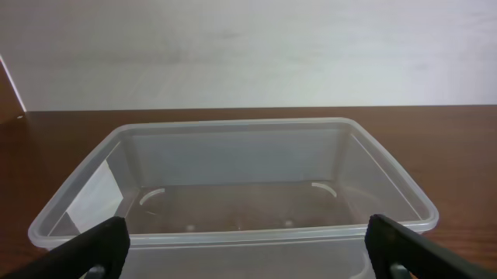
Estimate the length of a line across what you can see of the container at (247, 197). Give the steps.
Actual size ≈ 31.7 cm
Edges: (53, 197), (428, 198)
Apparent size = √((428 − 53)² + (198 − 197)²) = 375 px
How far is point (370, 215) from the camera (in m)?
0.294
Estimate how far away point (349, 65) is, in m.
0.581
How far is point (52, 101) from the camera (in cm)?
61.1
